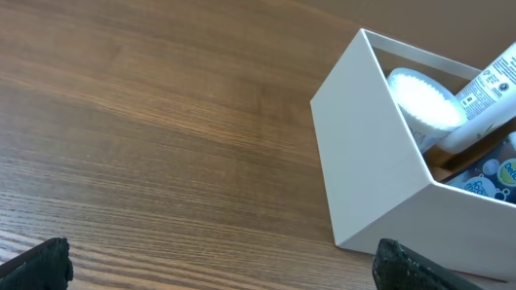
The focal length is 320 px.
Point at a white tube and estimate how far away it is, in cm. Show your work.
Position in the image: (497, 96)
Edges: (477, 75), (514, 116)
Size in the image = √((514 - 477)² + (116 - 75)²) = 55 px
Actual size ≈ 5.1 cm
Depth = focal length × actual size / size in the image = 320 × 5.1 / 55 = 29.7 cm
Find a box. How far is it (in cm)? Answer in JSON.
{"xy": [469, 230], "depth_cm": 22.3}
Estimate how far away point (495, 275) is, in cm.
29.1
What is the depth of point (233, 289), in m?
0.22
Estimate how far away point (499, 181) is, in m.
0.27
